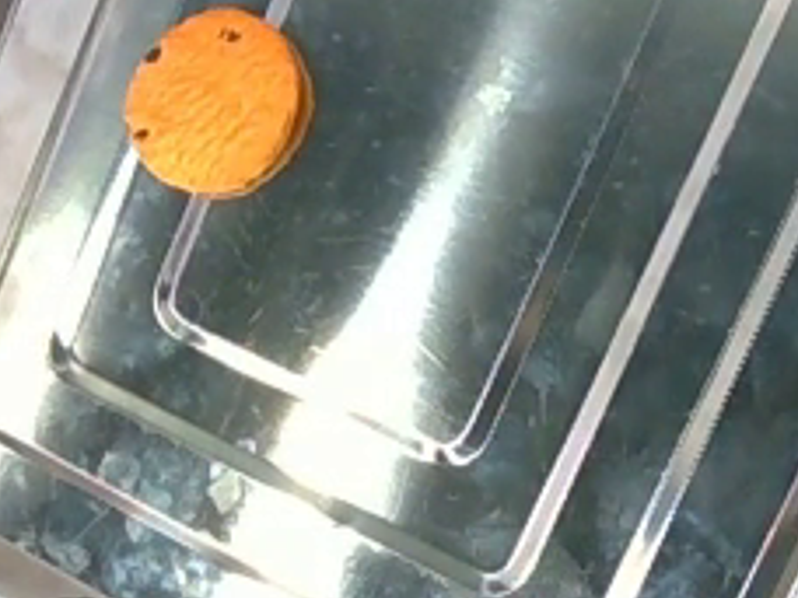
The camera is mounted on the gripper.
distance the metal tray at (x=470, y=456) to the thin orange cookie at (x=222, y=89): 10.2 centimeters
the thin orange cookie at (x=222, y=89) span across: 4.4 centimeters
